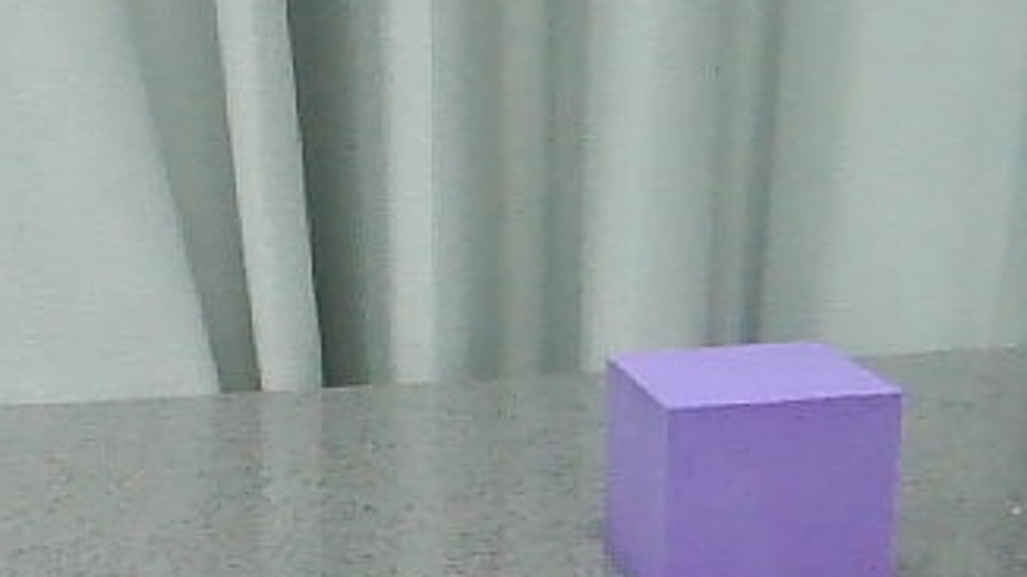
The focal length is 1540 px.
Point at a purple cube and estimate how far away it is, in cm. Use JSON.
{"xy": [748, 452], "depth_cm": 39.3}
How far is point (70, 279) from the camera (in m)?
0.65
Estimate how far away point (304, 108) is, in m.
0.64
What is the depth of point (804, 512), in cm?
39.9
